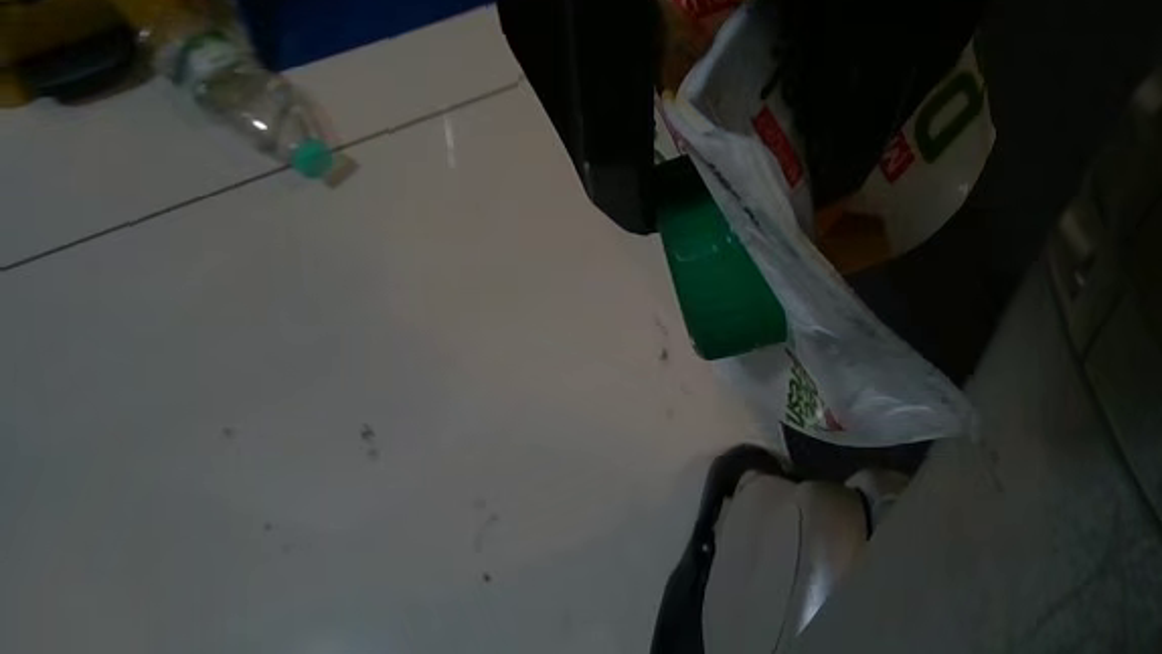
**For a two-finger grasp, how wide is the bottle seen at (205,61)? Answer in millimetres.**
57 mm

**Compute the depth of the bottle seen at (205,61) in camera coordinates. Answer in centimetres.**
65.5 cm

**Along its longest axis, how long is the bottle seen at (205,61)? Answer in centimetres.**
19.6 cm

